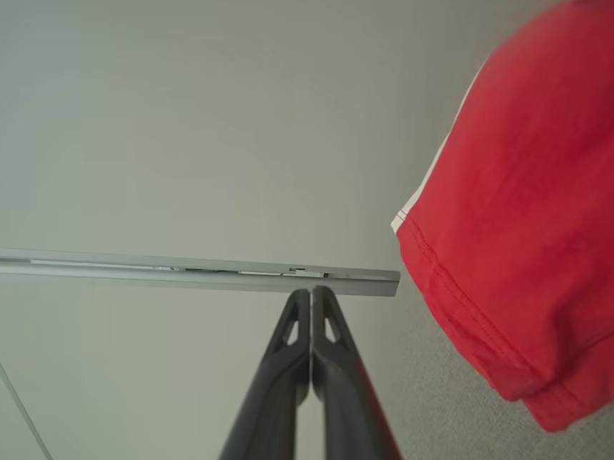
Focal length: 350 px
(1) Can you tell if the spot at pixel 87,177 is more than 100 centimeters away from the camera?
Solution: Nope.
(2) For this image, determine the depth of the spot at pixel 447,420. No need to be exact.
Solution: 28 centimeters.
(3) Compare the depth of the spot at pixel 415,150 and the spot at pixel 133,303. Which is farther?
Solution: The spot at pixel 133,303.
